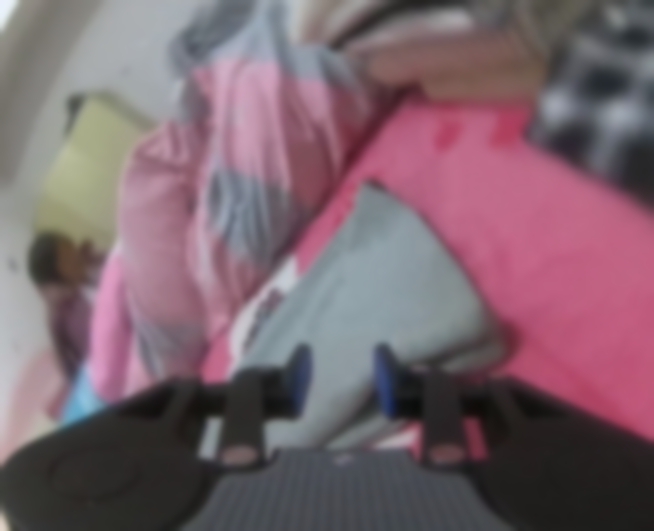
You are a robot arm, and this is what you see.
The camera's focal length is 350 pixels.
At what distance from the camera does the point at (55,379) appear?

126.2 centimetres

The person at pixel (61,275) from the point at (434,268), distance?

131.4 centimetres

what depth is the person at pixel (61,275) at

103.9 centimetres

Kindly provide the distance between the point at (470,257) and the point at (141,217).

59.8 centimetres

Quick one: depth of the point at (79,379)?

76.9 centimetres

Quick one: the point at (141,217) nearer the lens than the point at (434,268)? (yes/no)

no

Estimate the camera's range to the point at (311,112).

47.7 centimetres

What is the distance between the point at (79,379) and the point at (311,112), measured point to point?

89.2 centimetres

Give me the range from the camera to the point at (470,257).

23.2 centimetres

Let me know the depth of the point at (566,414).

6.2 centimetres

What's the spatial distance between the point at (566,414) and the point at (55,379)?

187.3 centimetres

